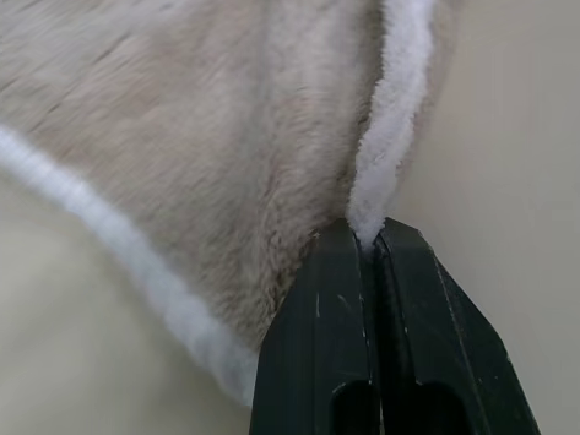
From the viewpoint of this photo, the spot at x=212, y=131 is 0.12 metres away.
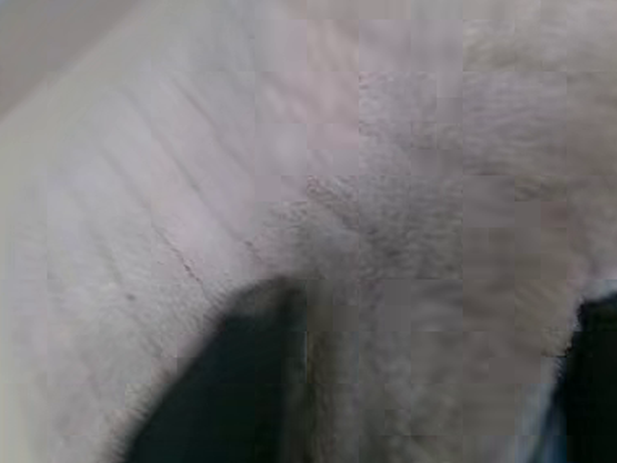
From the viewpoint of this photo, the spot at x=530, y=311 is 0.08 metres away.
